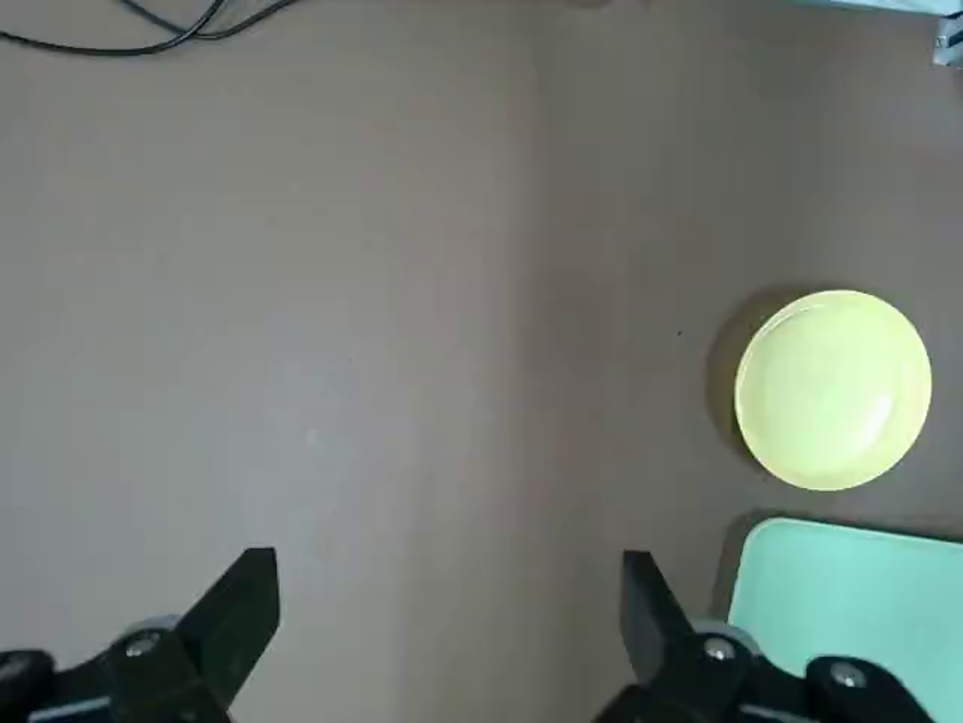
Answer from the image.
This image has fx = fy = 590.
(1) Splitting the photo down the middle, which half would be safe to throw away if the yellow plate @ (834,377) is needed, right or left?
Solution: Left.
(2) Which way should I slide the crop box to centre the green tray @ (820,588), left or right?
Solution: Right.
